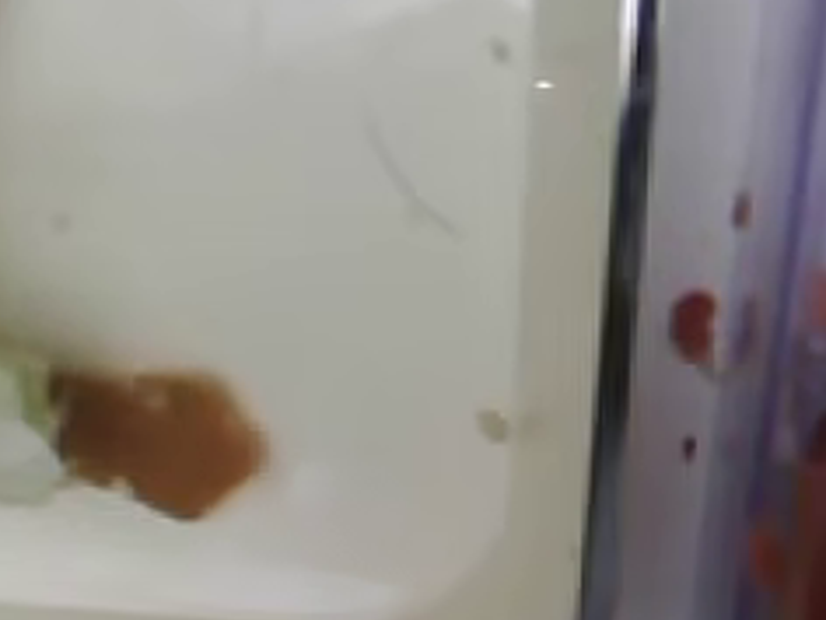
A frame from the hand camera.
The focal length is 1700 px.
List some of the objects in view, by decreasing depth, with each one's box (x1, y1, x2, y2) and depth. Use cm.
- brown food piece: [52, 371, 270, 522]; 16.3 cm
- brown food piece: [668, 291, 718, 371]; 16.1 cm

